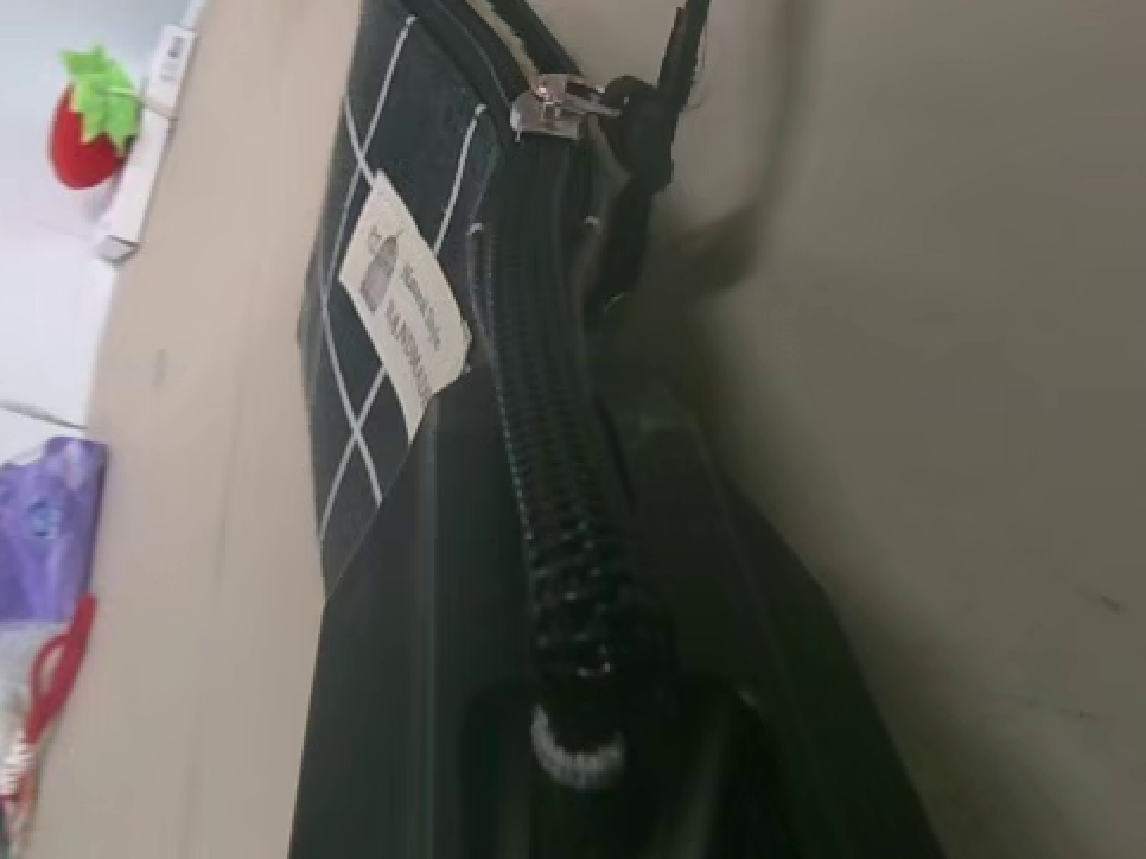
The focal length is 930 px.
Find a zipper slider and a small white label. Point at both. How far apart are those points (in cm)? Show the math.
Zipper slider: pixel (556, 105), depth ≈ 11.3 cm
Small white label: pixel (397, 288), depth ≈ 15.3 cm
Gap in the image plane ≈ 2.9 cm
Depth gap = 15.3 - 11.3 = 4.0 cm
Straight-line distance = sqrt(gap in the image plane^2 + depth gap^2) = sqrt(2.9^2 + 4.0^2) = 4.9 cm
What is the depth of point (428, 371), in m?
0.137
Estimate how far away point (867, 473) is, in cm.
9.2
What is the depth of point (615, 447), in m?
0.068
